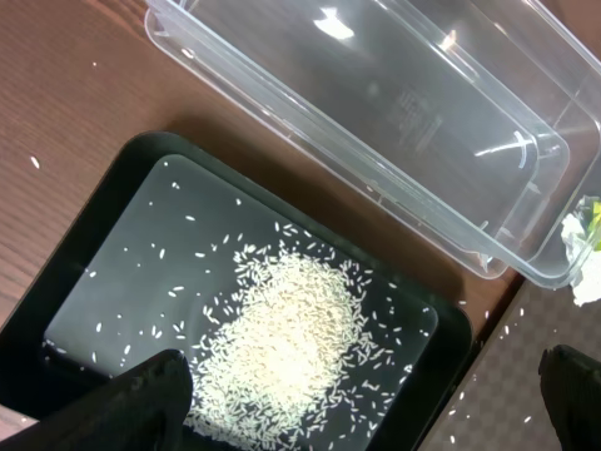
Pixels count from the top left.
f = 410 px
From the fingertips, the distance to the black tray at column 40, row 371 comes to 28 cm.
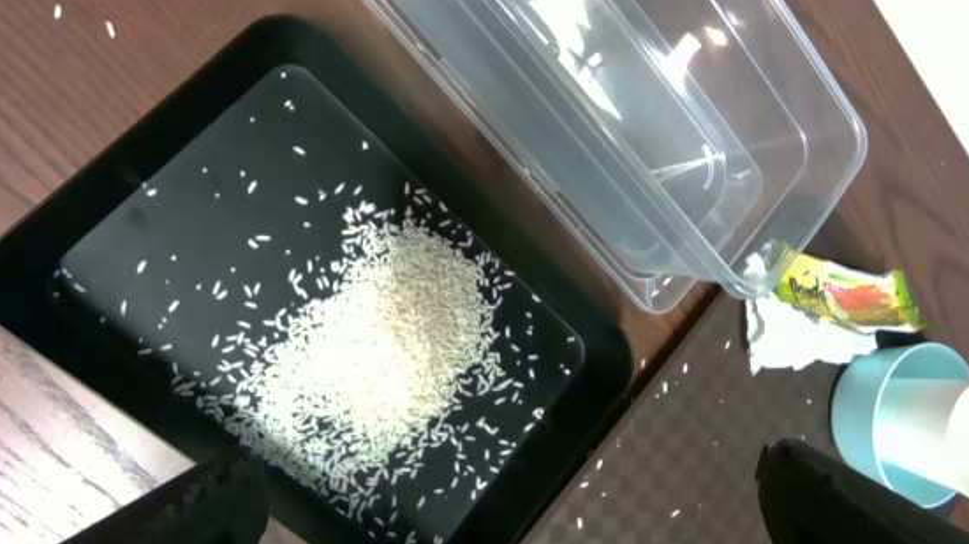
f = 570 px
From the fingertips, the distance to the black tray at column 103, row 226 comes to 27 cm.
